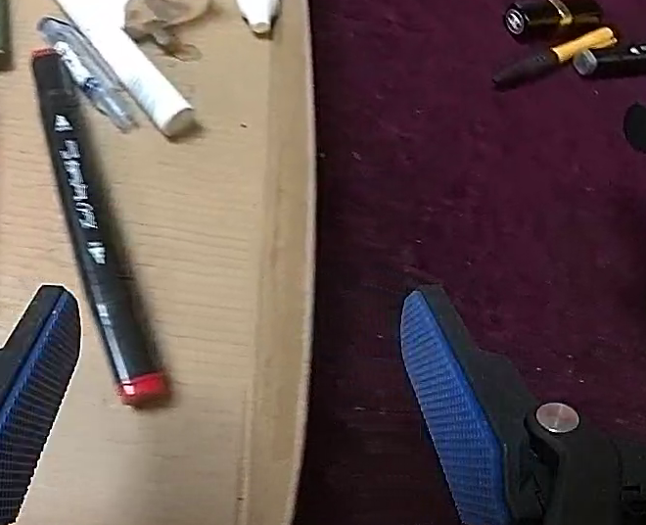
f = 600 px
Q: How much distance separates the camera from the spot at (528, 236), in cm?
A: 24.0 cm
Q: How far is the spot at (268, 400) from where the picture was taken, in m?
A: 0.173 m
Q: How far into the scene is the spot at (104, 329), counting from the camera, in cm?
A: 16.9 cm
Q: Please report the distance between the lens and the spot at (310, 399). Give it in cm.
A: 18.9 cm
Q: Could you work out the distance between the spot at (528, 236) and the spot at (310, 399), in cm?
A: 11.5 cm
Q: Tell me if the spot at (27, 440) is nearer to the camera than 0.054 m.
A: No
